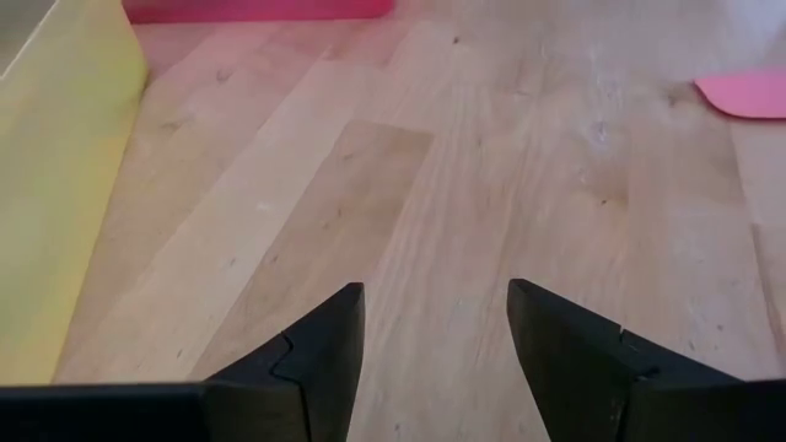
how far forward along the gripper's axis is the yellow tray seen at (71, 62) relative to the finger tips
Give it in inches. Format: JSON

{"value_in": 3.9}

how much to nudge the hand left or right for the yellow tray
Give it in inches. Format: JSON Count right as positive.

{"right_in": -6.3}

